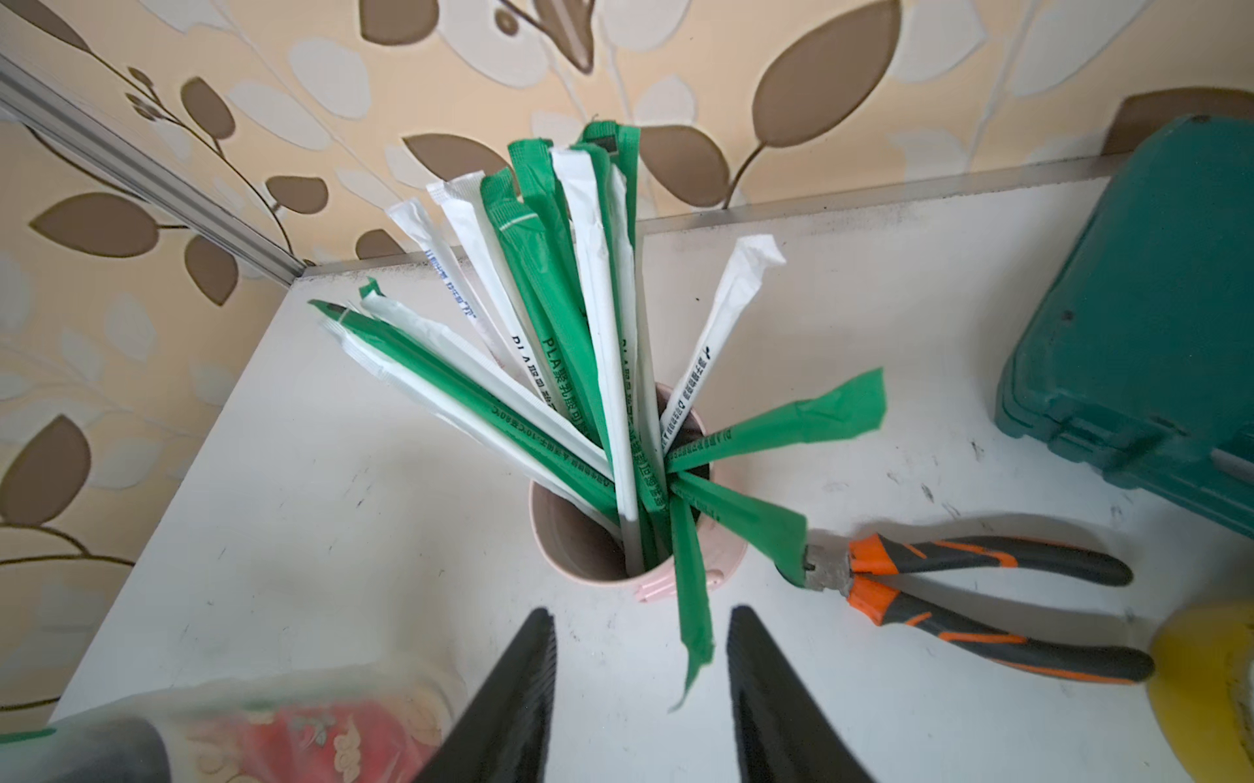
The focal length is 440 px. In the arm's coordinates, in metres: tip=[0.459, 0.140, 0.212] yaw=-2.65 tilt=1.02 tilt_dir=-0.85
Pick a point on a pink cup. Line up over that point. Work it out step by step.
Pink cup: pixel (562, 535)
Where the gripper would land: (756, 646)
Gap right in the image ≈ -0.078 m
Gap up in the image ≈ 0.044 m
Image right, in the arm's axes = (cos(yaw), sin(yaw)) = (cos(-2.65), sin(-2.65)) = (-0.882, -0.472)
Image up, in the arm's axes = (-sin(yaw), cos(yaw)) = (0.472, -0.882)
Move = gap right × image right + gap up × image up = -0.078 × (-0.882, -0.472) + 0.044 × (0.472, -0.882) = (0.090, -0.002) m
New position = tip + move = (0.459, 0.140) + (0.090, -0.002) = (0.549, 0.138) m
Length of the move = √(0.090² + (-0.002)²) = 0.090 m
Lined up already (within 0.02 m)? 0.090 ≥ 0.02, so no
